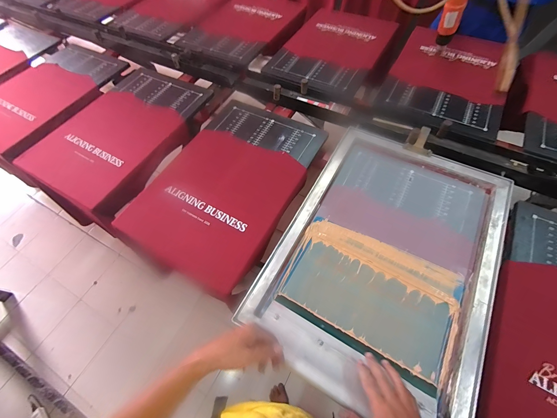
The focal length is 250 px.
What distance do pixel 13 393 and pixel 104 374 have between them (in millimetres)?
370

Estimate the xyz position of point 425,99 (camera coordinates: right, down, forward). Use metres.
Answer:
(0.514, -0.384, 0.880)

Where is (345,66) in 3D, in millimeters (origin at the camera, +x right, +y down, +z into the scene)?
(267, -572, 1009)

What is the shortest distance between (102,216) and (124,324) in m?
0.81

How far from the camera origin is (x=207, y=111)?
1039 mm

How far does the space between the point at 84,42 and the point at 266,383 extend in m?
1.94

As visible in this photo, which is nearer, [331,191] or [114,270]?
[331,191]

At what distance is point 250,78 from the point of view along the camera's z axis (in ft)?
3.38

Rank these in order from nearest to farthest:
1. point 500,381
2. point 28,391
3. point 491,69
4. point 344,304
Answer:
point 344,304 → point 500,381 → point 491,69 → point 28,391

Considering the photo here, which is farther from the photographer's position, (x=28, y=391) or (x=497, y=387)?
(x=28, y=391)

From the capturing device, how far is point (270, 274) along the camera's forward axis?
1.923ft

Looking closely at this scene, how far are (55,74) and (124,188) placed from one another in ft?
2.13

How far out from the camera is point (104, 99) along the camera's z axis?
975 millimetres

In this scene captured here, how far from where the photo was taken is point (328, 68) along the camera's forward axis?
100.3 centimetres

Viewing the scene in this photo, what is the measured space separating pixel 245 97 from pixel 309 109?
1.43 meters

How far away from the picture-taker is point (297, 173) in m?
0.75

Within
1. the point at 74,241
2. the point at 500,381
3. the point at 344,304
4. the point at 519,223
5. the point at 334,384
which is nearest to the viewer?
the point at 334,384

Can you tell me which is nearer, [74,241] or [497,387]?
[497,387]

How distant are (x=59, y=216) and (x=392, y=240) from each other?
1.90 metres

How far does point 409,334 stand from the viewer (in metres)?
0.54

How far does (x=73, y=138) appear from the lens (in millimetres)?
844

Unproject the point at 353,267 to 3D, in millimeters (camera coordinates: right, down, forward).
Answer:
(179, 141, 604)

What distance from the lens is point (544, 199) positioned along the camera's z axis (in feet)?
4.19
